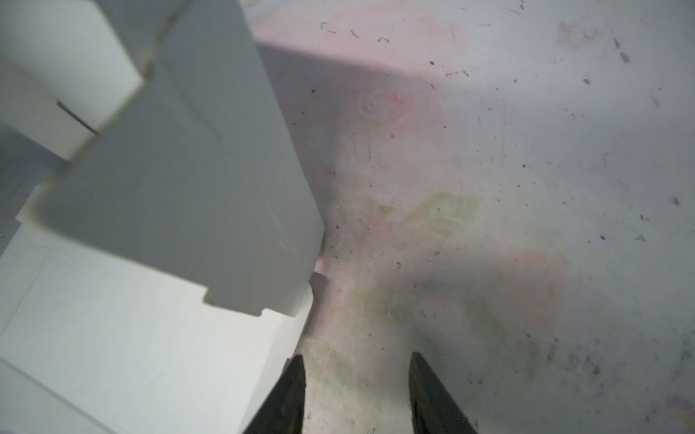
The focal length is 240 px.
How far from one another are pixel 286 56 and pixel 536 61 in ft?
0.65

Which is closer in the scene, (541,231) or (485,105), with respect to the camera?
(541,231)

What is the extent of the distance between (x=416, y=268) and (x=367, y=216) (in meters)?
0.04

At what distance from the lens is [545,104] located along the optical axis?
17.4cm

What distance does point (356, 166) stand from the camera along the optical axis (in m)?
0.18

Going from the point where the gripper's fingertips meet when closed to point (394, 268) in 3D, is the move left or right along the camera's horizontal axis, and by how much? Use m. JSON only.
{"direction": "right", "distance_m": 0.027}

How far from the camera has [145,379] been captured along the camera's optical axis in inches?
6.30

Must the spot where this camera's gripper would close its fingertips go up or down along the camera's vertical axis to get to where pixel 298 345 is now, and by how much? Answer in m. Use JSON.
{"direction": "down", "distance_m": 0.019}

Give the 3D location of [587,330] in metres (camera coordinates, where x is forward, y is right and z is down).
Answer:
(0.140, 0.134, 0.055)

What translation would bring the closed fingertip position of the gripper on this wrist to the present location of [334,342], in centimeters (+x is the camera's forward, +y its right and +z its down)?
(5.8, -1.1, 1.7)

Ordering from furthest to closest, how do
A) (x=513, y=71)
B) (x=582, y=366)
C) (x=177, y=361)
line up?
(x=513, y=71)
(x=177, y=361)
(x=582, y=366)

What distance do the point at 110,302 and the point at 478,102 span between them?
11.77 inches

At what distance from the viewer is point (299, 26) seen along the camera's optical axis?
0.708 feet

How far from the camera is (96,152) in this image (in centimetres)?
3.6

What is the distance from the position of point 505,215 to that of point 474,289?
0.05m

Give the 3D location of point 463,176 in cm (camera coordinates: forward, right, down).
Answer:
(16.8, 7.5, -3.2)

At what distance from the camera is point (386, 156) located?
17.8cm

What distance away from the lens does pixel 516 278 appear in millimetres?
150

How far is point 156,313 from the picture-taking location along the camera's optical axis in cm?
16.9

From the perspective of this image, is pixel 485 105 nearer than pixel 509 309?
No

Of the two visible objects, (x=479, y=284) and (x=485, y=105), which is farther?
(x=485, y=105)

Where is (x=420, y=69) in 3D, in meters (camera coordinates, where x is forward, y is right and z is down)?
(0.192, 0.052, -0.116)

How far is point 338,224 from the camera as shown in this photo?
0.557 feet

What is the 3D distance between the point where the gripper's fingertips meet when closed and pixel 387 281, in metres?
0.07

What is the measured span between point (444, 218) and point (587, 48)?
0.539 feet

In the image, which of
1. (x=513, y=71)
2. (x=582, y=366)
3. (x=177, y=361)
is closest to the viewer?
(x=582, y=366)
